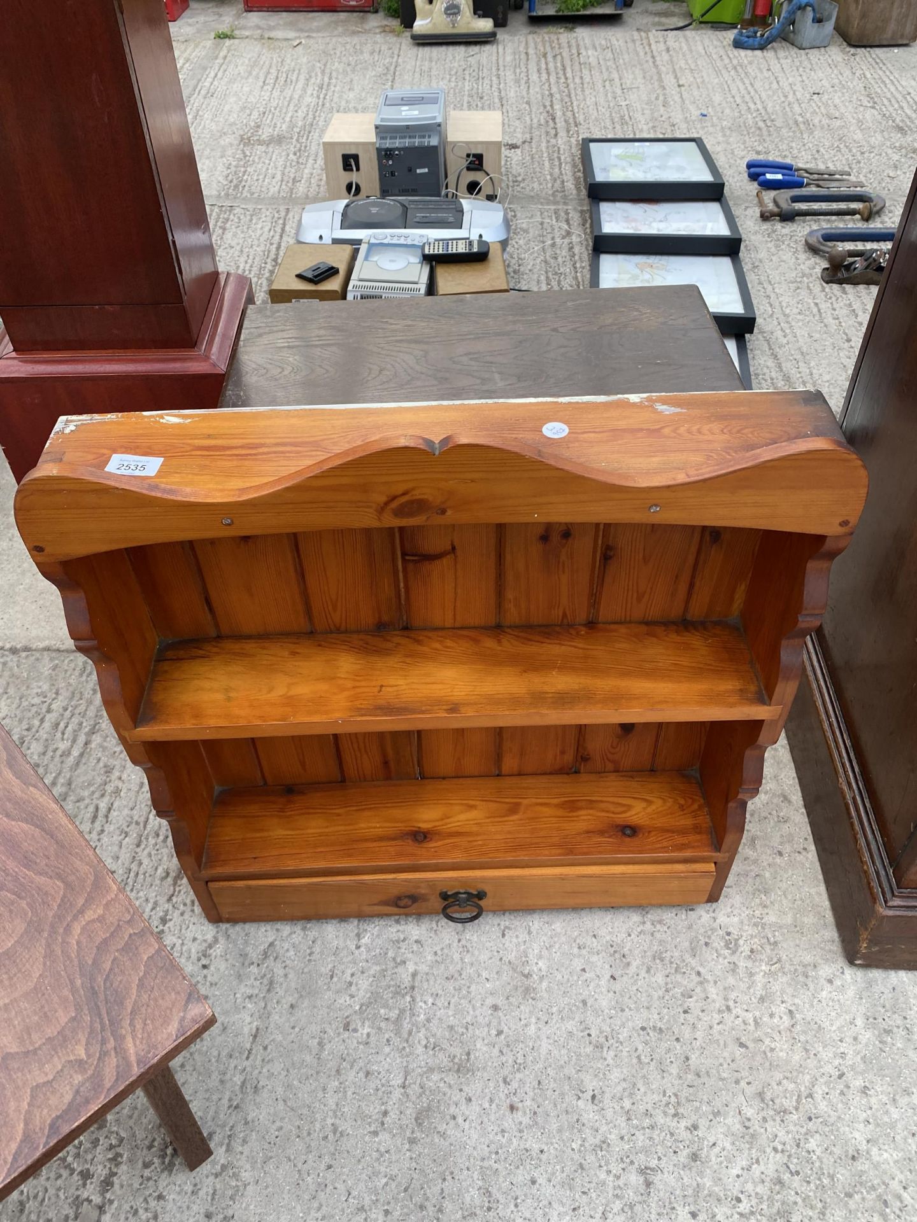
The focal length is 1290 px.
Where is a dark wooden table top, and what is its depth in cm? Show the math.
Position in the image: (477, 347)
Edges: (235, 358), (719, 336)
Apparent span = √((719 - 235)² + (358 - 336)²) = 484 px
Real span ≈ 56.8 cm
Depth = focal length × real span / apparent span = 1290 × 56.8 / 484 = 151.4 cm
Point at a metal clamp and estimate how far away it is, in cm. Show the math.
Position in the image: (816, 203)
Edges: (758, 205), (884, 203)
Apparent span = √((884 - 758)² + (205 - 203)²) = 126 px
Real span ≈ 25.6 cm
Depth = focal length × real span / apparent span = 1290 × 25.6 / 126 = 262.1 cm
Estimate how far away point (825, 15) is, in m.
3.40
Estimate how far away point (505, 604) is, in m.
1.32
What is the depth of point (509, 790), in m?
1.50
